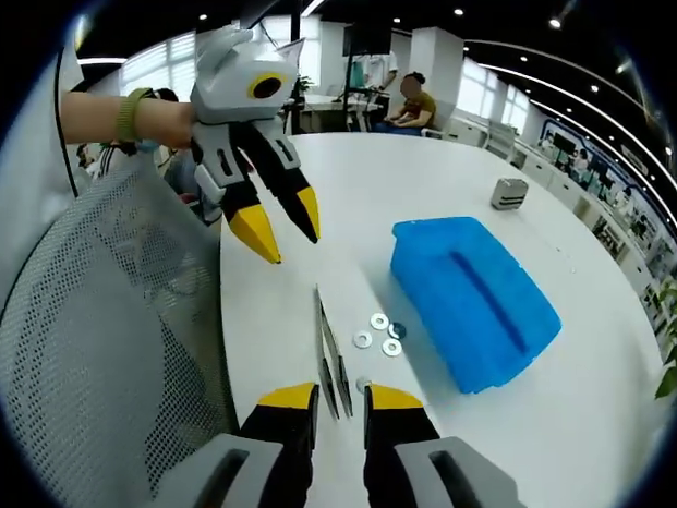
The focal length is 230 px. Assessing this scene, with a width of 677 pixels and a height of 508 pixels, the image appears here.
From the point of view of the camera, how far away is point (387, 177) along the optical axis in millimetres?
425

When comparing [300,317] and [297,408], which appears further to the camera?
[300,317]

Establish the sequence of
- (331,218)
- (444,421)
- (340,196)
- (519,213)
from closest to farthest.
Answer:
1. (444,421)
2. (331,218)
3. (340,196)
4. (519,213)

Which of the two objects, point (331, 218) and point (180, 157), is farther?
point (180, 157)

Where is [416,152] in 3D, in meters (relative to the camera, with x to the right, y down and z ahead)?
(0.228, -0.303, 0.604)

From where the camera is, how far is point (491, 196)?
0.43 metres

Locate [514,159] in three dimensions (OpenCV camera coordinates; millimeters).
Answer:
(2062, -1177, 1979)

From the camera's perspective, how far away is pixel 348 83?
1454 mm

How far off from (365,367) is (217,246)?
22.3cm

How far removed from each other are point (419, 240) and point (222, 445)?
22.9cm

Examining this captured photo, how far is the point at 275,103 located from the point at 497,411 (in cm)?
31.6

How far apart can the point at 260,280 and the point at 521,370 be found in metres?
0.24

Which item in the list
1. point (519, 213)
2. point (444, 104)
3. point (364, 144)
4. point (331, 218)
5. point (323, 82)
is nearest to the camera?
point (331, 218)

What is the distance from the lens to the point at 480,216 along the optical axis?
354 mm

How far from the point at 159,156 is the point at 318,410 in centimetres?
408.7

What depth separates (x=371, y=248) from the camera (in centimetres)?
26.3

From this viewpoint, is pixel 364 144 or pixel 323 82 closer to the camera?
pixel 364 144

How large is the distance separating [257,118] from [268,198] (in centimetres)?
17.3

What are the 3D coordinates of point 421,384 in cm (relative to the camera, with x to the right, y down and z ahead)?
(6.5, 10.0, 14.9)

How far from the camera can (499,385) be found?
10.1 centimetres

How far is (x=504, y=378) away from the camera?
10.1 cm

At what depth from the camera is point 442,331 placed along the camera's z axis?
0.535 feet

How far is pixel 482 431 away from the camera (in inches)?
4.49
